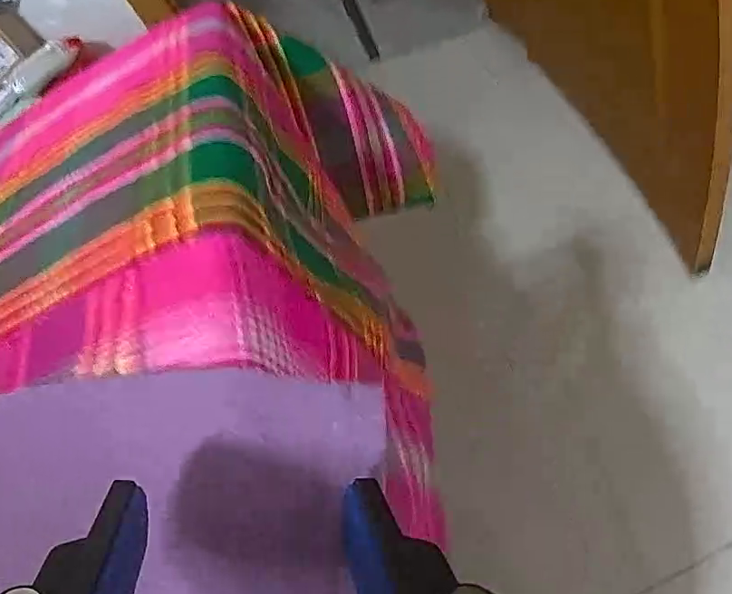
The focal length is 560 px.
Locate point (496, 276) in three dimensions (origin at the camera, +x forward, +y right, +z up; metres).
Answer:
(1.006, 0.242, 0.040)

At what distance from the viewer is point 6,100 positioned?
89.0 centimetres

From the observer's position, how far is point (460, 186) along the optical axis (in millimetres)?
1168

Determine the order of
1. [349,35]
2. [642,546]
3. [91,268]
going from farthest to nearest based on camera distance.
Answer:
[349,35], [642,546], [91,268]

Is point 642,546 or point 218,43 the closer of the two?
point 218,43

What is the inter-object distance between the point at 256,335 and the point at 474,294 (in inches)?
33.85

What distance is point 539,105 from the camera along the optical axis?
124.0 centimetres

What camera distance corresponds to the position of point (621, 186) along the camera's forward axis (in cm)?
102.9

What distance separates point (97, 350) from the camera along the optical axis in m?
0.179

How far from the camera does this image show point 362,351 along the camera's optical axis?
0.270 metres

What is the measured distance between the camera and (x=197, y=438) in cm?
14.3

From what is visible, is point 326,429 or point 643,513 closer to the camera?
point 326,429

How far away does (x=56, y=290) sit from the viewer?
213 mm

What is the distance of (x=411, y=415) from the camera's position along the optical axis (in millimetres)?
322

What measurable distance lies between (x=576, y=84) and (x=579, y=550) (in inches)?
36.23

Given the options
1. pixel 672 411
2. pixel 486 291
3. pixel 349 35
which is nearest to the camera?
pixel 672 411

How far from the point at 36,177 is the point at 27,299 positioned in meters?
0.126

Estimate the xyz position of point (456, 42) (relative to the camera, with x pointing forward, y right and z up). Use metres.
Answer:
(1.523, 0.297, 0.753)

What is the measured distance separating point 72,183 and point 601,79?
0.998 metres

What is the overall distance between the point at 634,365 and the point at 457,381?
0.301m

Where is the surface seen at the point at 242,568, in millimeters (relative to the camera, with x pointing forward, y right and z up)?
(120, -28, -65)

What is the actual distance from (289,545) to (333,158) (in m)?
0.433

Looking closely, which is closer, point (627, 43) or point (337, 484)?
point (337, 484)
